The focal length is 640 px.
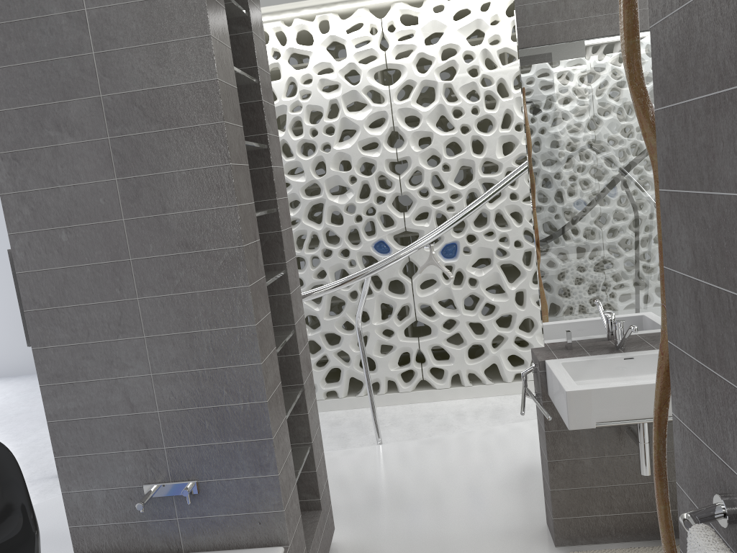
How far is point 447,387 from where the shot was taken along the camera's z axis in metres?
5.17

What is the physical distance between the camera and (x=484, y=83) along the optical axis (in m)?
5.88

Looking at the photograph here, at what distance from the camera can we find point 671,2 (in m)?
0.96

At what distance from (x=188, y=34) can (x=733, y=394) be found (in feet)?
5.90

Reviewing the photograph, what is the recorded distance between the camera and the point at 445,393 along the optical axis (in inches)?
204

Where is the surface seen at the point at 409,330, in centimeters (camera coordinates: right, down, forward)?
(34, 46, 540)

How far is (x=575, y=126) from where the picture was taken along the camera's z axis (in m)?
2.63

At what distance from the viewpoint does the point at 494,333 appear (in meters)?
5.07

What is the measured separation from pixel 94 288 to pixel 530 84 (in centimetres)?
185

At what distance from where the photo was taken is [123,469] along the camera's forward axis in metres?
2.25

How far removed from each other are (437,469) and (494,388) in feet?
5.28

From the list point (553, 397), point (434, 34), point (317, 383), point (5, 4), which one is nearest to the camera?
point (5, 4)

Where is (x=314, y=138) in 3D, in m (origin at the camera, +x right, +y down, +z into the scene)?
(-0.42, -1.07, 4.95)

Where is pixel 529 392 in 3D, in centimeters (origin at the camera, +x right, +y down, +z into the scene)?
(68, 49, 271)

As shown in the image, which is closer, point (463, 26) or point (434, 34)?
point (463, 26)

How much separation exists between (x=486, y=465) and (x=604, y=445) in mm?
1062

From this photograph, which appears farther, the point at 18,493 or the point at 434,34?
the point at 434,34

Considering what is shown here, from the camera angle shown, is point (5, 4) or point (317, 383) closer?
point (5, 4)

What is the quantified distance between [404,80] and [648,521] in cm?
342

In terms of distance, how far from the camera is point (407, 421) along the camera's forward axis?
485 centimetres

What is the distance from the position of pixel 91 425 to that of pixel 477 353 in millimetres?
4328

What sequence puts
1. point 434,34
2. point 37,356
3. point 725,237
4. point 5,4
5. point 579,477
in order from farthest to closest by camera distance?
1. point 434,34
2. point 579,477
3. point 37,356
4. point 5,4
5. point 725,237

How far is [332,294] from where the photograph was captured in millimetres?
5174
